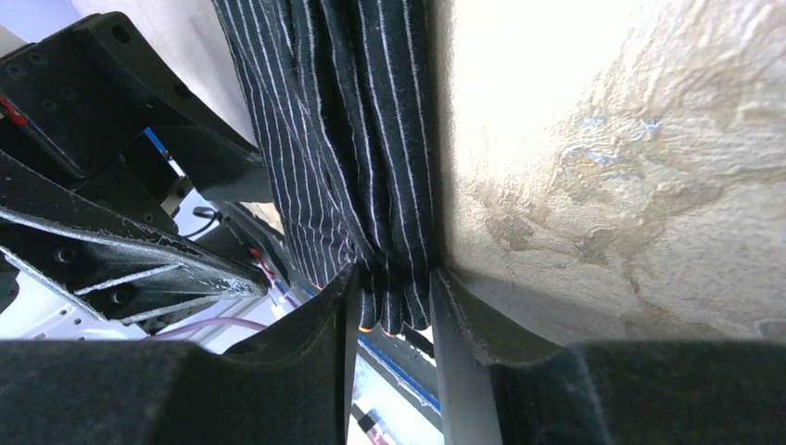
To grasp the bunched cloth @ 352,139, the jaws have to slide left.
Looking down the gripper's axis, the fingertips are behind the bunched cloth @ 352,139 by 1.1 centimeters.
